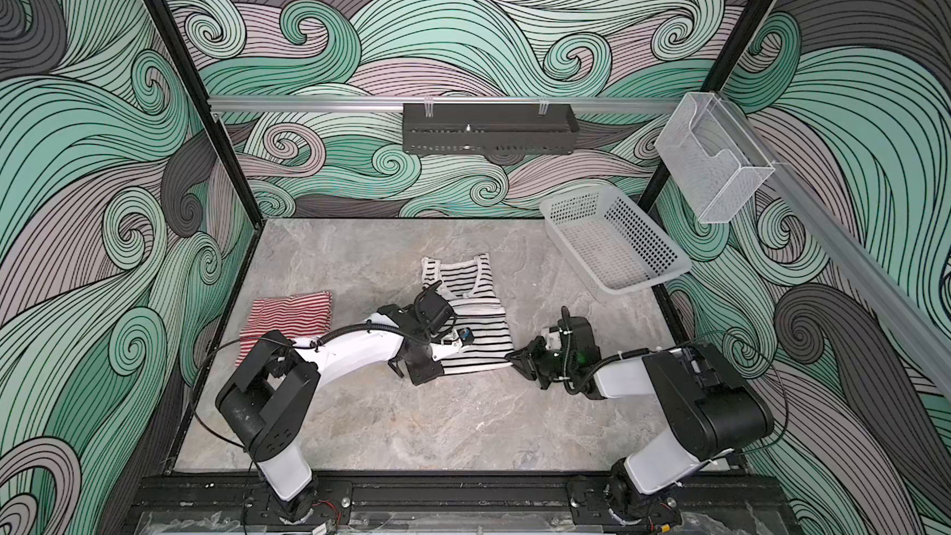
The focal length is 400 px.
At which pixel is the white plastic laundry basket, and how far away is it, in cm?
(613, 247), 115.7 cm
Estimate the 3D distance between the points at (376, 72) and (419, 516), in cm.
93.5
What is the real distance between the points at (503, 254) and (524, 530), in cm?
66.1
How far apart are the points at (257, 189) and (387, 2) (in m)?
0.649
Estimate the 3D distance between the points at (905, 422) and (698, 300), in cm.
44.9
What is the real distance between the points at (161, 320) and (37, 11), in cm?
55.8
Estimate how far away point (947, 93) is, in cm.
52.4
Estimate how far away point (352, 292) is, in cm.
106.0
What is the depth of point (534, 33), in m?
0.855
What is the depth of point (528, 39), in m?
0.869
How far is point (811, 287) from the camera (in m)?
0.716
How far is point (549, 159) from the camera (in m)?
1.119
